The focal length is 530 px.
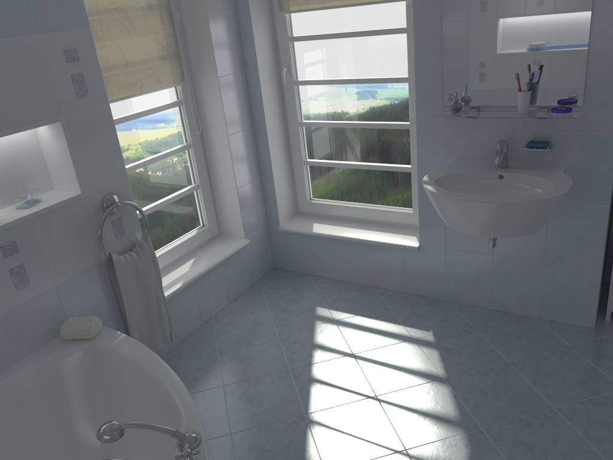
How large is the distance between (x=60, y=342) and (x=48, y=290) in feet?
0.75

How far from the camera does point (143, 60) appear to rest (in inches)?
108

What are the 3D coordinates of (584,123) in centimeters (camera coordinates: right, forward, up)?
(123, 234, 47)

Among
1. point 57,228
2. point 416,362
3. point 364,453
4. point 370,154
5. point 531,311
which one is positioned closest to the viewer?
point 364,453

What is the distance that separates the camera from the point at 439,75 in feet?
8.50

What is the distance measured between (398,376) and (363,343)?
32cm

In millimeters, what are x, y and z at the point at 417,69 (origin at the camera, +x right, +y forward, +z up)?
(552, 2637, 795)

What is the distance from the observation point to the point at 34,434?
2100 millimetres

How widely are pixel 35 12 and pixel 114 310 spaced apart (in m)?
1.34

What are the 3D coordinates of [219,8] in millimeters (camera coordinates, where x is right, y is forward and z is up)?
(-481, 2929, 1224)

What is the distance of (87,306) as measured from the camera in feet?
7.98

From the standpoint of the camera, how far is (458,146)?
8.80 feet

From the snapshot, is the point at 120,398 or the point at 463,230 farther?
the point at 463,230

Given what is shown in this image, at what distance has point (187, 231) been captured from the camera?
3211mm

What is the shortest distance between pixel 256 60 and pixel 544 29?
1.56 meters

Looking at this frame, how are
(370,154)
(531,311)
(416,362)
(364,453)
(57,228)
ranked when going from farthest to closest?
(370,154), (531,311), (416,362), (57,228), (364,453)

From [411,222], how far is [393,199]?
181 millimetres

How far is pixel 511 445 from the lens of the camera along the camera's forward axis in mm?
2071

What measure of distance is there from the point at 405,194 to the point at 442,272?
0.51 meters

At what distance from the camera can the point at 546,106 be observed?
240cm

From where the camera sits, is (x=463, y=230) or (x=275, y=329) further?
(x=275, y=329)

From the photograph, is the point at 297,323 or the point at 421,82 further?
the point at 297,323

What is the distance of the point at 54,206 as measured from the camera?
2.23 meters
